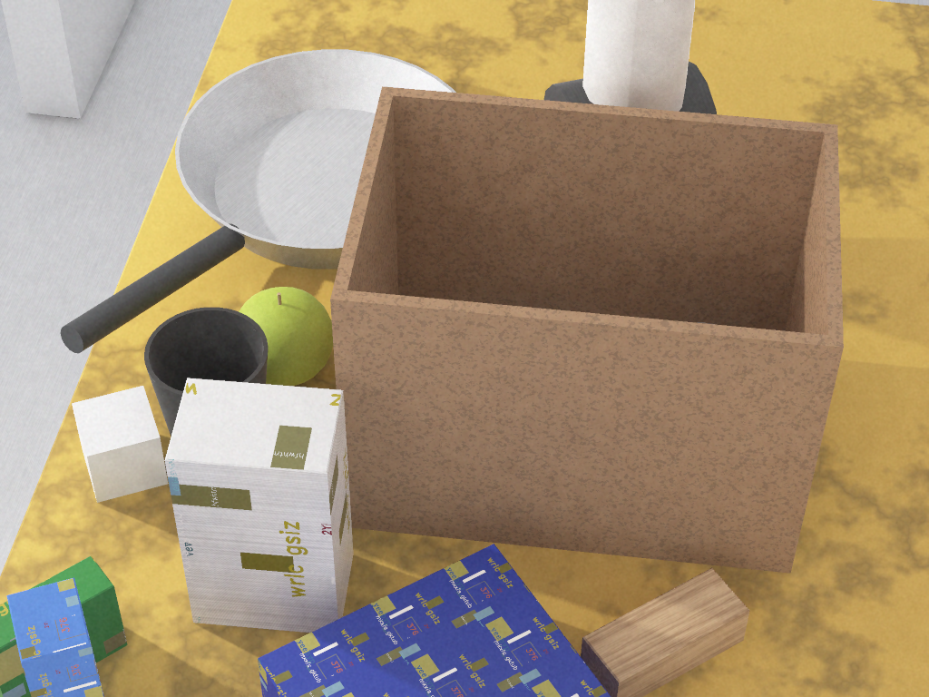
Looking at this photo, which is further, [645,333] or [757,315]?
[757,315]

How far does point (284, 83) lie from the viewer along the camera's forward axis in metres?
1.517

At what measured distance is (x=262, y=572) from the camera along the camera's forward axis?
3.713 feet

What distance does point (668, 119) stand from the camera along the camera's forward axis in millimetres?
1189

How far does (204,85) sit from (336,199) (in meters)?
0.189

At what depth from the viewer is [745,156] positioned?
47.41 inches

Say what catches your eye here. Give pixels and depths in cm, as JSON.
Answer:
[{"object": "pan", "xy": [268, 170], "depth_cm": 147.7}, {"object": "block", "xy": [666, 636], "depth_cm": 113.4}]

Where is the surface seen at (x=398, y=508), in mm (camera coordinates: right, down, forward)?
(-44, 107, 1213)

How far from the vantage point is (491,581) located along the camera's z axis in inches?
44.61

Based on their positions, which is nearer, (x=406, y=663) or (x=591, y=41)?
(x=406, y=663)

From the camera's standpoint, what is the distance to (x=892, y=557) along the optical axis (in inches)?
48.08

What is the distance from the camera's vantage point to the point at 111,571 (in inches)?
47.58

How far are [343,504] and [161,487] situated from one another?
0.176m

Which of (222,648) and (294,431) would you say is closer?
(294,431)

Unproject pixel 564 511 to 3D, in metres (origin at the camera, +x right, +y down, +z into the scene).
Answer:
(0.066, 0.107, 1.193)

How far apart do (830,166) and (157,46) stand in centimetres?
195.0

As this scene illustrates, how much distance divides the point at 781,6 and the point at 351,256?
0.693 metres

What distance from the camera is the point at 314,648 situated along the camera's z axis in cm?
109.8
